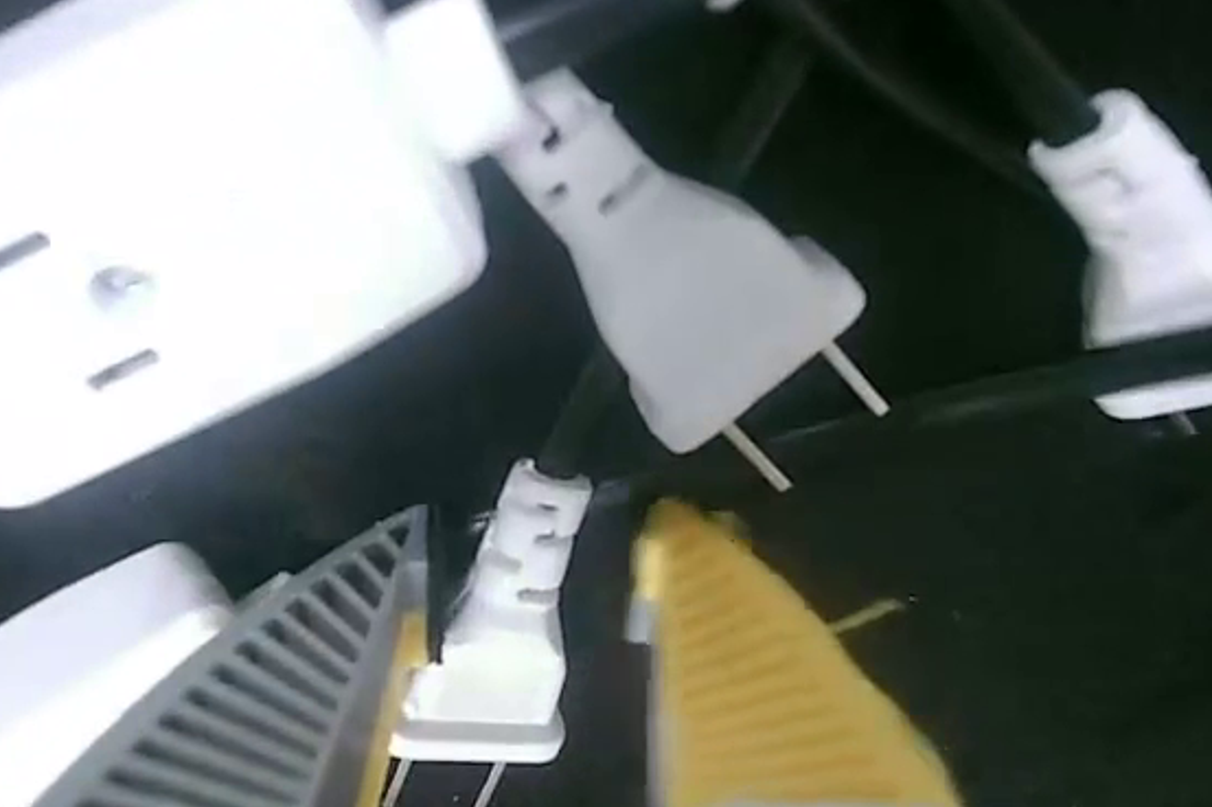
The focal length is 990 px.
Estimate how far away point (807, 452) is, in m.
0.123
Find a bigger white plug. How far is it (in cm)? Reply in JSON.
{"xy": [702, 310], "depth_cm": 9.4}
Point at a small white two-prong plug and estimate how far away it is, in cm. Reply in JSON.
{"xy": [500, 639], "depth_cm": 12.2}
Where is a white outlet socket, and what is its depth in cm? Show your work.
Location: (141, 202)
Edge pixels: (28, 23), (223, 414)
Size in pixels = √((223 − 28)² + (414 − 23)²) = 437 px
Real size ≈ 3.3 cm
Distance from the camera = focal length × real size ÷ size in pixels = 990 × 3.3 ÷ 437 = 7.5 cm
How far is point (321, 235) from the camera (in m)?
0.078
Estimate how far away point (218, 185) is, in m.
0.074
